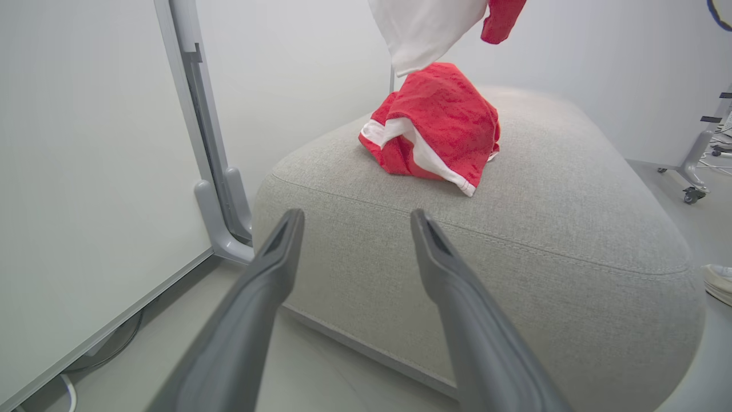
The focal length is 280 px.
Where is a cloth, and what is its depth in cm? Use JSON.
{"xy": [430, 133], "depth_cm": 30.2}
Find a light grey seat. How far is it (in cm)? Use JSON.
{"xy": [563, 232], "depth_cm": 27.2}
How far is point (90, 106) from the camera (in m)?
0.393
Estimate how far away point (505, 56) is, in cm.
100.7
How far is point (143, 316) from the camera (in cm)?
58.2
